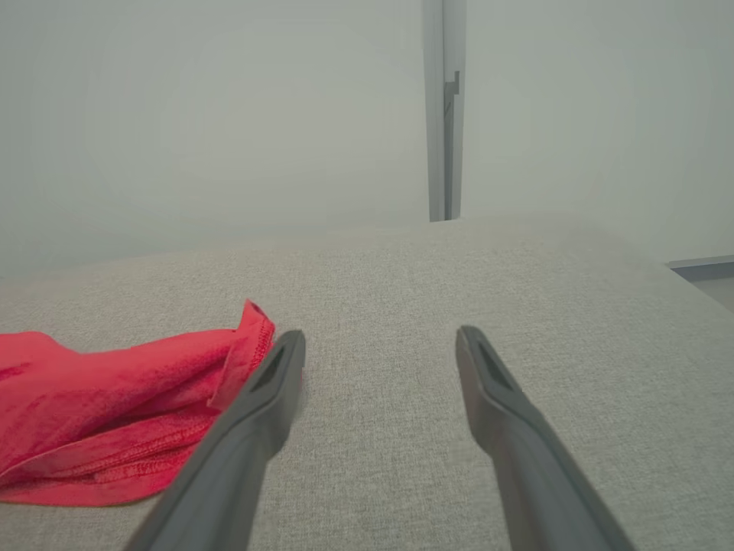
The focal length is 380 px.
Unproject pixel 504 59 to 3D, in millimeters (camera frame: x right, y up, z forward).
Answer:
(232, 364, 659)

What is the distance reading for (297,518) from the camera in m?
0.170

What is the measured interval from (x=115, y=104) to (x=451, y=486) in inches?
30.78

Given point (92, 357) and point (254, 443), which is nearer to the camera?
point (254, 443)

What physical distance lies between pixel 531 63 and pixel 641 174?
0.333 metres

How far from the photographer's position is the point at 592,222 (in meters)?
0.449

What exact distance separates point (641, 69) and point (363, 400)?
795 mm

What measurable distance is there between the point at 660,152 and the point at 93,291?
3.177 ft

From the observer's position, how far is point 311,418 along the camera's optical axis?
0.214 meters

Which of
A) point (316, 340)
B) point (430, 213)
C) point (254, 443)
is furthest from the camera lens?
point (430, 213)

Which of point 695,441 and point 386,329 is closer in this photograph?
point 695,441

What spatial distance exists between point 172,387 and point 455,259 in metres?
0.266

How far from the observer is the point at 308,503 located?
0.573ft

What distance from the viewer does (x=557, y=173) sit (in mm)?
756

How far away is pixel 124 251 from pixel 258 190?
32.0 centimetres

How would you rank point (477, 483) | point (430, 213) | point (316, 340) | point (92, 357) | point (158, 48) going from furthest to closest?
point (430, 213)
point (158, 48)
point (316, 340)
point (92, 357)
point (477, 483)

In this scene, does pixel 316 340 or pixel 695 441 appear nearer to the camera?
pixel 695 441

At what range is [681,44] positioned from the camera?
0.654m

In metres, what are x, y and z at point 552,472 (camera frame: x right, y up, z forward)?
(0.032, -0.034, 0.061)

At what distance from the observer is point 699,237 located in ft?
2.763

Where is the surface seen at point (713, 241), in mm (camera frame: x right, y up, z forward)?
(804, 80, 847)

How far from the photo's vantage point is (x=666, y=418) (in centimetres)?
19.9

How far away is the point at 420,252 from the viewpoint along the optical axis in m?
0.394
